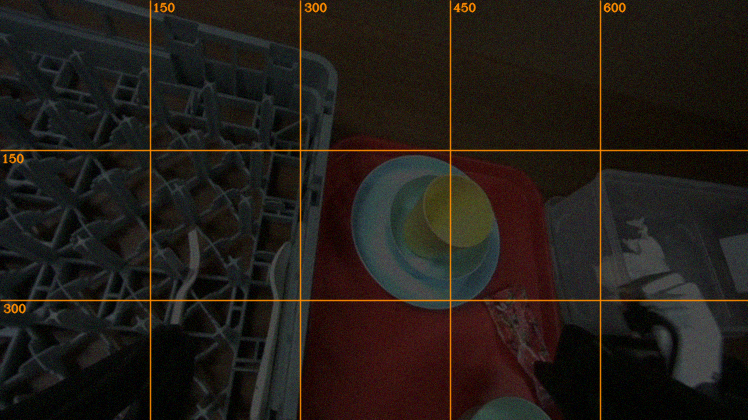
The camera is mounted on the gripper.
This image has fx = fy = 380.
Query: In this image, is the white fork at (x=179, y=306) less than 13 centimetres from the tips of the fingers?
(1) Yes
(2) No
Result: 2
